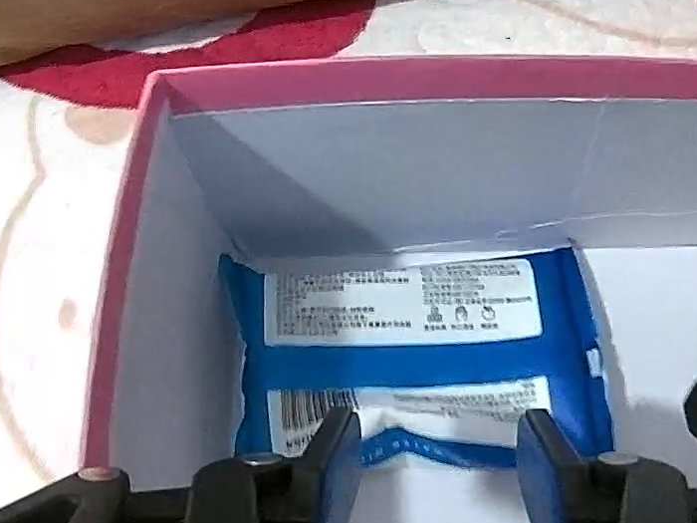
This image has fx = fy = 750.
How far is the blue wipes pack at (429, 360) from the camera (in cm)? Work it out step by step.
True span ≈ 11.5 cm
Edge pixels: (244, 365), (600, 356)
Span in pixels = sqrt((600 - 244)^2 + (365 - 356)^2) = 356 px
Distance = focal length * true span / span in pixels = 750 * 11.5 / 356 = 24.2 cm
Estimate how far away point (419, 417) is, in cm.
22.2
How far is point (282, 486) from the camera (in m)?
0.11
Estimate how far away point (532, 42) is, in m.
0.31
